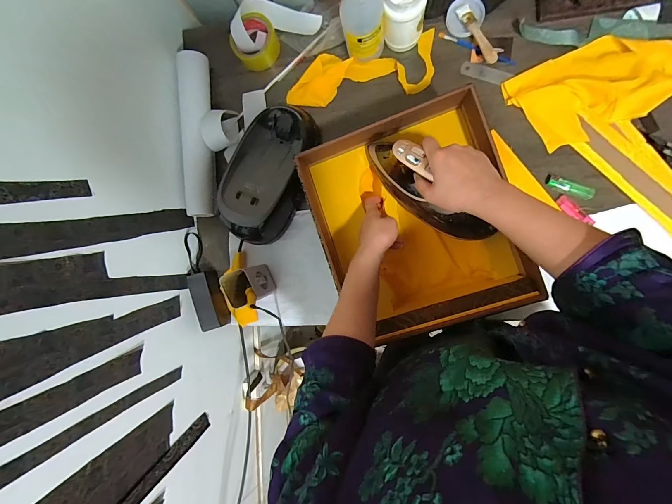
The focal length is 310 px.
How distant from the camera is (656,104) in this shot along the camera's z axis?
1.823ft

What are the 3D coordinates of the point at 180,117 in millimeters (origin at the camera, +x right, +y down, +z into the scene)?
(-338, -293, 676)

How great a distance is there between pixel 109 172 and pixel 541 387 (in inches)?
26.01

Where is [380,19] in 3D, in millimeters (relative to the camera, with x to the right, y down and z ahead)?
(80, -424, 568)

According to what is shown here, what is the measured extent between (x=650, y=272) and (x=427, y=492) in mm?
268

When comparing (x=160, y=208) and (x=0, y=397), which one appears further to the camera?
(x=160, y=208)

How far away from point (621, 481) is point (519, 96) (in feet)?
2.075

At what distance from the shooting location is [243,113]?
70.6 centimetres

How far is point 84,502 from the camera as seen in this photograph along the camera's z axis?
0.479 meters

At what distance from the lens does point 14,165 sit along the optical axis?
0.390 metres

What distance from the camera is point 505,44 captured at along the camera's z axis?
0.609 meters

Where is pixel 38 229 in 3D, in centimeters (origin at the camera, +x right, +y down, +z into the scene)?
(-40.4, -3.1, 42.3)

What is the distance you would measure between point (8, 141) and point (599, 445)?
2.142 feet

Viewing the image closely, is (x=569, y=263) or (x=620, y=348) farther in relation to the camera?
(x=569, y=263)

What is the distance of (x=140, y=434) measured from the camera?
58.3 cm

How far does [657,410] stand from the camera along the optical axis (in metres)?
0.211

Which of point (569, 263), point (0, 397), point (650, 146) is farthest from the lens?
point (650, 146)

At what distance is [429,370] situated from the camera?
0.323 m

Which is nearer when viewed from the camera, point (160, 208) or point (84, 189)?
point (84, 189)

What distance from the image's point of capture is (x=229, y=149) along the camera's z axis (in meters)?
0.700

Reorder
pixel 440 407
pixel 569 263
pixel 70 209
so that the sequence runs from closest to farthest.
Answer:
pixel 440 407, pixel 569 263, pixel 70 209

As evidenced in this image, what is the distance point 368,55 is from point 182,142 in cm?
43.6

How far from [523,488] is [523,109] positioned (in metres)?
0.641
